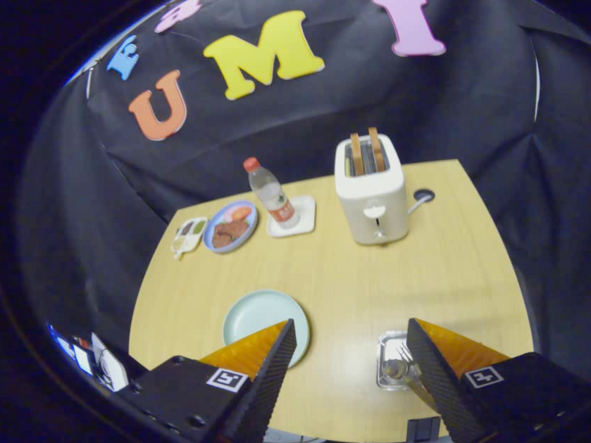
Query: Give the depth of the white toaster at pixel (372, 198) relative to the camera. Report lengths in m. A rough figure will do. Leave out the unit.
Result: 0.36
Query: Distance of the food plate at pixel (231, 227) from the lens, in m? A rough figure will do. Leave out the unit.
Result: 0.68
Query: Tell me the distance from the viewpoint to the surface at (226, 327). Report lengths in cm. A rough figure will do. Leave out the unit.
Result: 44
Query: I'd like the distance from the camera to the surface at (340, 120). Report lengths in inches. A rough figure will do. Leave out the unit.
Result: 26
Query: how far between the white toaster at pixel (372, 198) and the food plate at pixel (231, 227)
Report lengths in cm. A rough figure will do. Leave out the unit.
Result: 46
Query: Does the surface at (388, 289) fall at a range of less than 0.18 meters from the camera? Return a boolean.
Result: False
